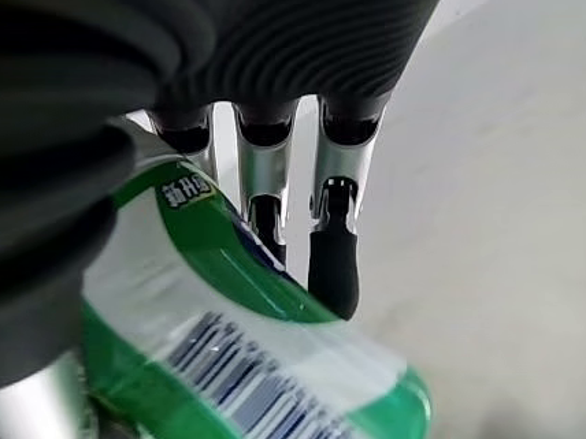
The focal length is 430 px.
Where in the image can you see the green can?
[247,409]

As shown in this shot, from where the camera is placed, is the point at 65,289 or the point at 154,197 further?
the point at 154,197

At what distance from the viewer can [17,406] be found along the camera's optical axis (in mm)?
61

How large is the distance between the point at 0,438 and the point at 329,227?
0.341 feet

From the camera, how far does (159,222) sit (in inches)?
3.72

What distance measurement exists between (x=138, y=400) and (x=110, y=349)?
12mm

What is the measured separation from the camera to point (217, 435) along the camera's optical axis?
73mm

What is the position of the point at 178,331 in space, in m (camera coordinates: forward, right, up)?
(0.085, -0.023, -0.023)

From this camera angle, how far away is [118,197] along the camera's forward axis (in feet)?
0.309

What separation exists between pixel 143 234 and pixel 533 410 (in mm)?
135

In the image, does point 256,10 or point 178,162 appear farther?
point 178,162

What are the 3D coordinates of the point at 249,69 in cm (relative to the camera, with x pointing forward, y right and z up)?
(8.3, -0.8, 2.8)

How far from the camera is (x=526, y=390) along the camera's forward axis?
150 mm

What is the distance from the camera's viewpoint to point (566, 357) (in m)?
0.151

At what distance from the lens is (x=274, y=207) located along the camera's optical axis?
0.155 m

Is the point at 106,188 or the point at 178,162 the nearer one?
the point at 106,188

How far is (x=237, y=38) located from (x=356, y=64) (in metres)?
0.026

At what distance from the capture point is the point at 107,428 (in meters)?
0.078
